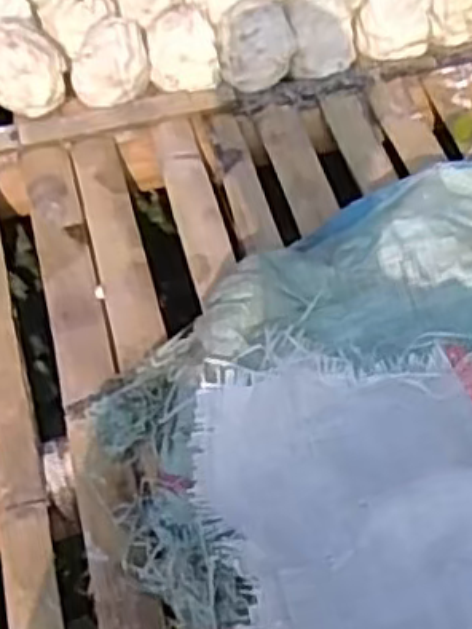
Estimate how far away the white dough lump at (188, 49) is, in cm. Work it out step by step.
Endpoints: (183, 5), (183, 92)
Actual size: about 9.9 cm
Apparent size = 92 - 5 = 87 px
Focal length: about 940 px
Distance from the camera = focal length * actual size / apparent size = 940 * 9.9 / 87 = 107.0 cm
